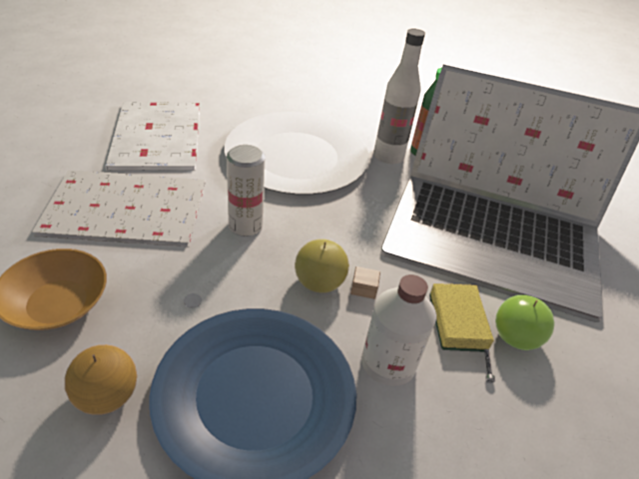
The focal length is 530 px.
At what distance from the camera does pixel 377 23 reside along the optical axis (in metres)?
1.476

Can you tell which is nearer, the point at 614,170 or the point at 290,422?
the point at 290,422

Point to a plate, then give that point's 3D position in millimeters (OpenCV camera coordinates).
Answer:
(303, 151), at (-31, -162, 969)

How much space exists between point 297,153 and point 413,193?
0.225 metres

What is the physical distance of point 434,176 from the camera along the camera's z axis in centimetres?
91.8

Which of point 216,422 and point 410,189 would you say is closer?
point 216,422

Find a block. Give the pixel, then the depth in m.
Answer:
(365, 282), 0.712 m

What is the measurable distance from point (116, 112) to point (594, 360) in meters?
0.909

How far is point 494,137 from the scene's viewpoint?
867 millimetres

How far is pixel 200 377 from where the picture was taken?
1.987 ft

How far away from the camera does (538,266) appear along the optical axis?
790 millimetres

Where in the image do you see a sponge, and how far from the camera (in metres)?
(460, 317), 0.685 metres

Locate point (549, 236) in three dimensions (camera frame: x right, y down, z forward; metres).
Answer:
(0.361, -0.005, 0.843)

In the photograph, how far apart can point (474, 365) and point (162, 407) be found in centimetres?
37.6

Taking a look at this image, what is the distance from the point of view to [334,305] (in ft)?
2.333

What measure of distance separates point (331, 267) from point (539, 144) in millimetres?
418

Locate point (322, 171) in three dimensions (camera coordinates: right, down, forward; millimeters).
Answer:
(6, -120, 929)

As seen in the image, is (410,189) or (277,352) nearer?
(277,352)

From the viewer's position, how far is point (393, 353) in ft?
1.926

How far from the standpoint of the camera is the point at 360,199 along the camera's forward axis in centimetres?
88.7
